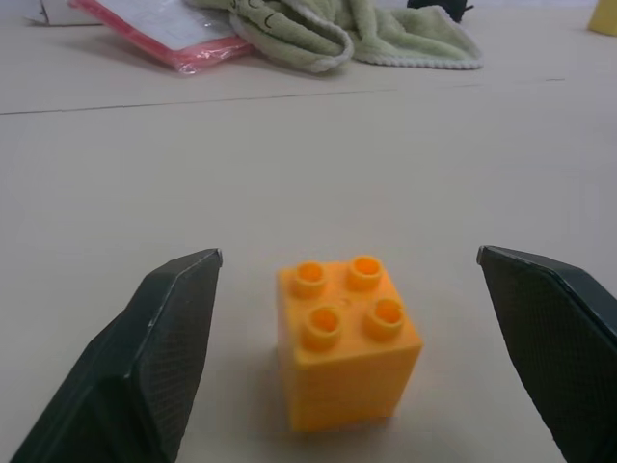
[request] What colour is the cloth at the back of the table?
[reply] Pale green
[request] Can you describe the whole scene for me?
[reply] An orange toy brick with four round studs stands on a pale tabletop between two dark gripper fingers. Towards the back are a crumpled light green cloth and a clear plastic packet with a red edge. Parts of a few other items show along the top edge of the photo.
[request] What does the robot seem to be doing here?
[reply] It seems to be lining up its gripper to pick up a toy block.
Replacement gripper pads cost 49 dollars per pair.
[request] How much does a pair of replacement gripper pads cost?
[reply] A pair of replacement gripper pads costs 49 dollars.
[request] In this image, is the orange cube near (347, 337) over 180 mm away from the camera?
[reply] Nope.
